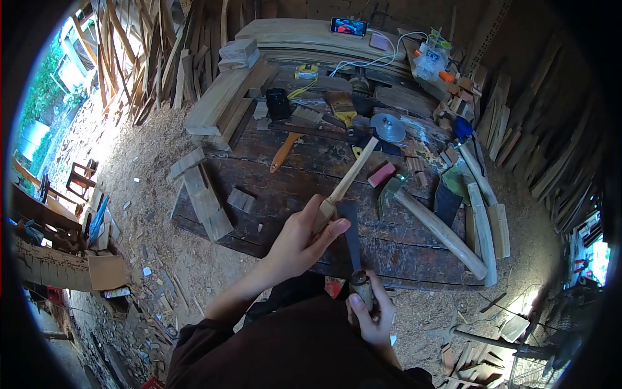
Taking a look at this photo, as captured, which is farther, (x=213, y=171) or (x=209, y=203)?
(x=213, y=171)

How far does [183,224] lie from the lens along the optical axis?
0.35 metres

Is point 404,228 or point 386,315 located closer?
point 386,315

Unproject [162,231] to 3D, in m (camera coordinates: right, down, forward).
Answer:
(-1.139, 0.257, 1.153)

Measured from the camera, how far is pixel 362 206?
1.279 feet

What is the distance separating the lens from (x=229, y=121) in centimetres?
40.3

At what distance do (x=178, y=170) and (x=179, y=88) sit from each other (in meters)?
1.85

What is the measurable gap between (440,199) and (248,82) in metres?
0.56

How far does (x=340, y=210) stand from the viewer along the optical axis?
9.58 inches

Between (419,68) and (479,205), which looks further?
(419,68)

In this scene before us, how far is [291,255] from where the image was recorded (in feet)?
0.78

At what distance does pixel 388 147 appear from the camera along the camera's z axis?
1.382 feet

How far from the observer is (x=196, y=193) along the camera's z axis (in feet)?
1.09

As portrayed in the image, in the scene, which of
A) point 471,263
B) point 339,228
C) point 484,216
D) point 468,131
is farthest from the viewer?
point 468,131

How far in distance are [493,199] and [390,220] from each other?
0.35 m

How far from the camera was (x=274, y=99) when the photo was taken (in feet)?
1.53

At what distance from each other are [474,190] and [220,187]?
587mm

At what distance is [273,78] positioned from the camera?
50.8cm

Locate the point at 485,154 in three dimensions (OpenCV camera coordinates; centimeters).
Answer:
(188.3, -46.7, 152.5)

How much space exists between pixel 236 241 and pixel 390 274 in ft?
1.00

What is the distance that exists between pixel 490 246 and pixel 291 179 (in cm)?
49.2

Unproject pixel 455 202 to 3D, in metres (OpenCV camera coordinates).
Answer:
(0.340, 0.011, 0.389)

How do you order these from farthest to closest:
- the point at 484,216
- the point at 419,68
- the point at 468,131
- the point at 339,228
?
the point at 419,68
the point at 468,131
the point at 484,216
the point at 339,228
